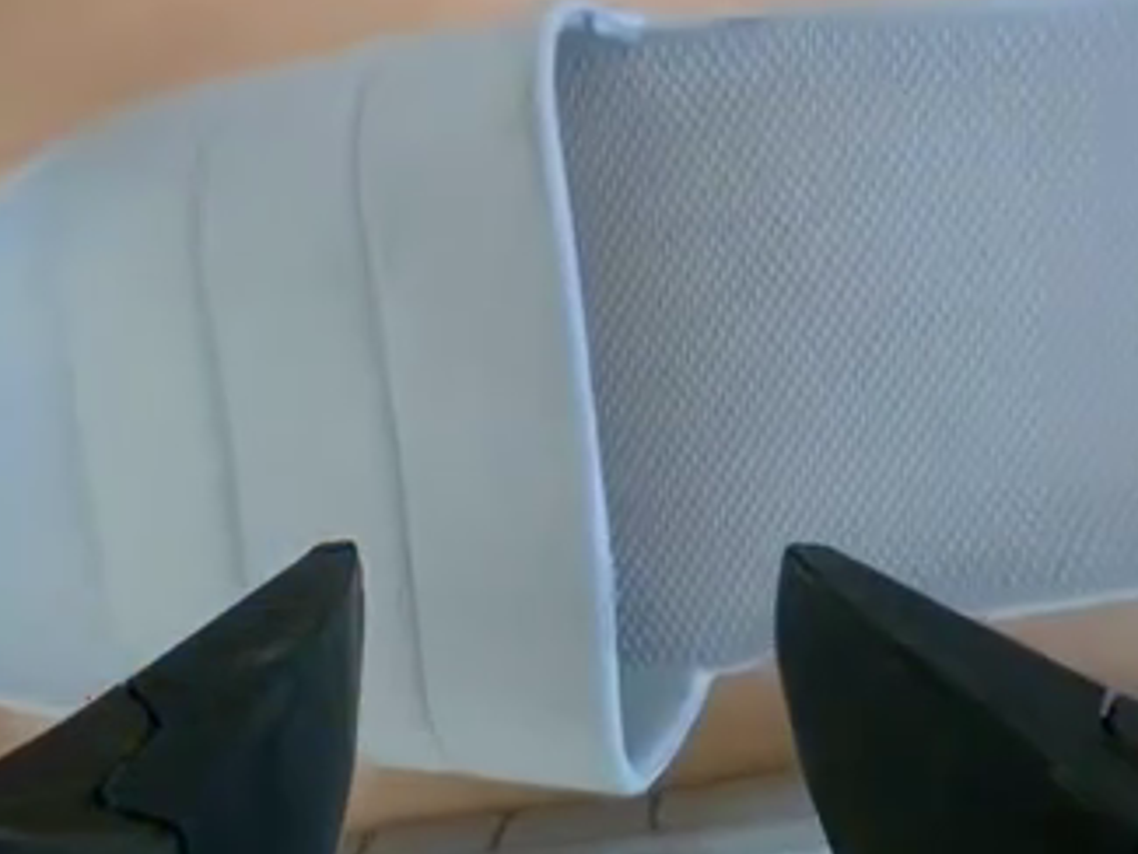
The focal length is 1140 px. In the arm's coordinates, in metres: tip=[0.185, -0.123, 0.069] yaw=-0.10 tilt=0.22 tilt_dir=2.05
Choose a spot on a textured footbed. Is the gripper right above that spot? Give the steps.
Textured footbed: at (1069, 260)
Where the gripper would land: (561, 416)
Error right in the picture: about 0.075 m
Error up in the picture: about 0.028 m
Picture right, in the arm's axes = (cos(yaw), sin(yaw)) = (cos(-0.10), sin(-0.10)) = (0.995, -0.100)
Picture up, in the arm's axes = (-sin(yaw), cos(yaw)) = (0.100, 0.995)
Move = error right * picture right + error up * picture up = 0.075 * (0.995, -0.100) + 0.028 * (0.100, 0.995) = (0.077, 0.020) m
New position = tip + move = (0.185, -0.123) + (0.077, 0.020) = (0.262, -0.103) m
Distance to move = sqrt(0.077^2 + 0.020^2) = 0.080 m
Lined up (within 0.02 m)? 0.080 >= 0.02, so no
